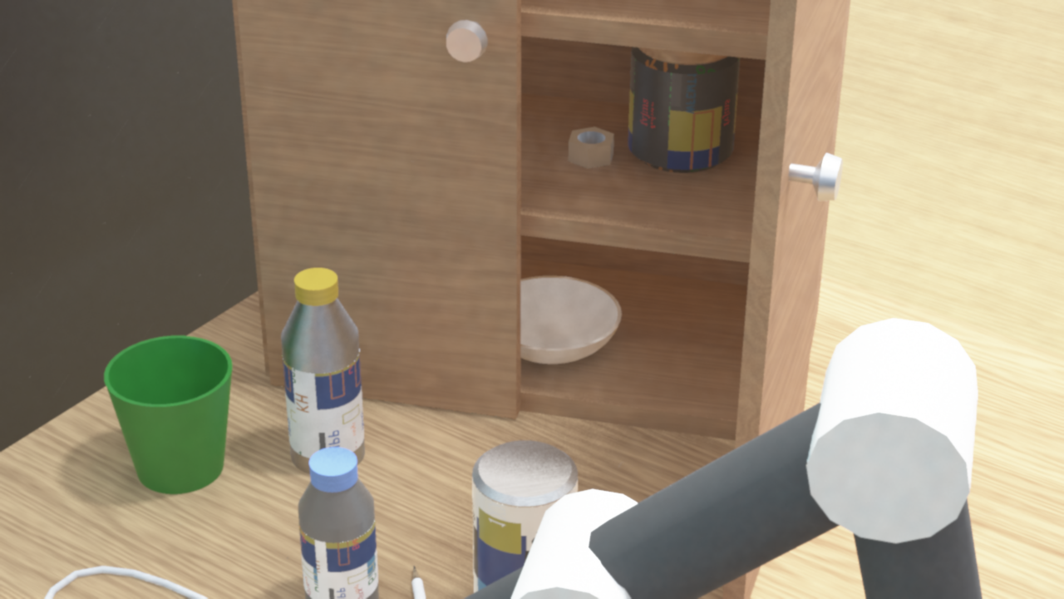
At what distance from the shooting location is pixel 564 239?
1.29 metres

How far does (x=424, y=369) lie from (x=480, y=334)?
0.06 metres

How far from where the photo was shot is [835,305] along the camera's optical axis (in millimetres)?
1510

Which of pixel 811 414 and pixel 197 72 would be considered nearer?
pixel 811 414

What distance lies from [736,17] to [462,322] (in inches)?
12.11

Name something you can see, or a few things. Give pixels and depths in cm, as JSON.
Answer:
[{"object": "bowl", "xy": [564, 319], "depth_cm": 144.8}, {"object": "jar", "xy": [682, 109], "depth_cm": 130.8}]

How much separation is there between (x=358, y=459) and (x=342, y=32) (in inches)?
12.34

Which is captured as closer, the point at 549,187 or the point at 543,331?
the point at 549,187

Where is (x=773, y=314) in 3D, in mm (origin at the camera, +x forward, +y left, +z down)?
(1066, -144, 9)

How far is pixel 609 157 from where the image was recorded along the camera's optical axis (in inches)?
53.10

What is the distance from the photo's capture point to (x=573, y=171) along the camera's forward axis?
4.406ft

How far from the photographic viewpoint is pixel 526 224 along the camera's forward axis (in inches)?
50.81

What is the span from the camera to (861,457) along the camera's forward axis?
2.252 ft

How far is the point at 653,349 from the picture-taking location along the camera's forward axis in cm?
142.0

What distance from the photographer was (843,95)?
391.3 cm

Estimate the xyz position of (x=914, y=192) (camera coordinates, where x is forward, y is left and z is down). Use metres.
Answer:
(3.538, -0.755, -0.211)

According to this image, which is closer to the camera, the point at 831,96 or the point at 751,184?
the point at 831,96

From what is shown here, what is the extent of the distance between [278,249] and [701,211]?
314 millimetres
